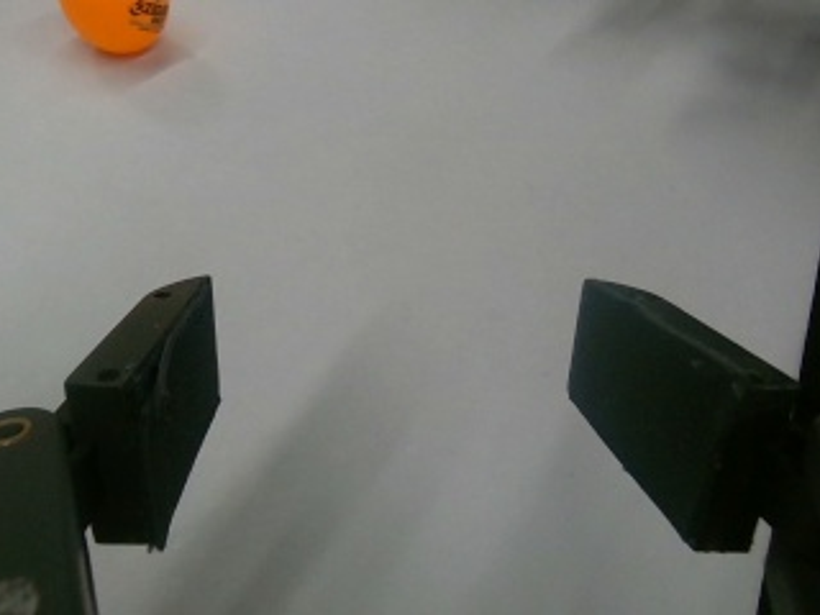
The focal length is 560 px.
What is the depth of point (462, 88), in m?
0.24
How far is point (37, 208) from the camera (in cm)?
17.7
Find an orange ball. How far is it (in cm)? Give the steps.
Position in the image: (116, 24)
Endpoints: (75, 26), (162, 26)
Span in the image = 162 - 75 = 87 px
Real span ~ 3.1 cm
Depth = focal length * real span / span in the image = 560 * 3.1 / 87 = 20.0 cm
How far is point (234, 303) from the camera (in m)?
0.17
